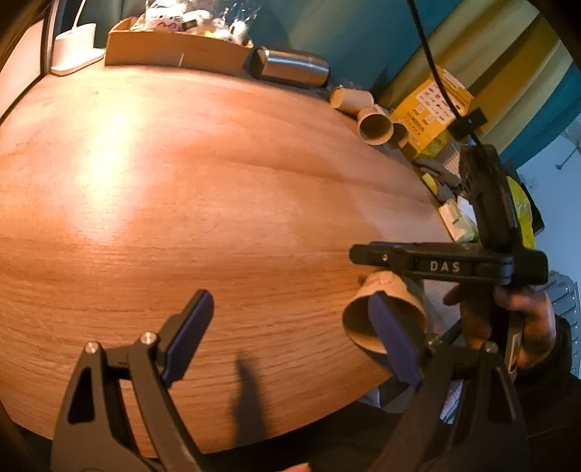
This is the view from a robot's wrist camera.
Operator: How far away from the viewer does the yellow box @ (432, 109) sit? (in centimetres) A rough figure will do.
Robot: Roughly 41 cm
Operator: whether pixel (345, 203) is farther from the viewer than the wooden table @ (182, 182)
(yes/no)
Robot: Yes
Operator: how far away is pixel (441, 351) from the camera in this shot
(in centimetres) A rough figure will do.
Robot: Roughly 6 cm
Operator: Compute the depth of the steel flask @ (291, 67) in camera coordinates. (in centimetres) A rough figure will do.
Robot: Roughly 34 cm
Operator: Compare the depth of pixel (245, 279) and pixel (364, 61); which is closer to the camera?
Robot: Pixel (245, 279)
Operator: For this image, determine the depth of pixel (264, 423). (in centimetres) A rough figure will do.
Robot: Roughly 11 cm
Operator: Depth ordering question: pixel (218, 395) in front of pixel (399, 196) relative to the camera? (yes/no)
Robot: Yes
Operator: Find the distance between the yellow box @ (432, 109) and the wooden table @ (182, 182). (in centimetres) A rough figure will do.
Robot: Roughly 57 cm
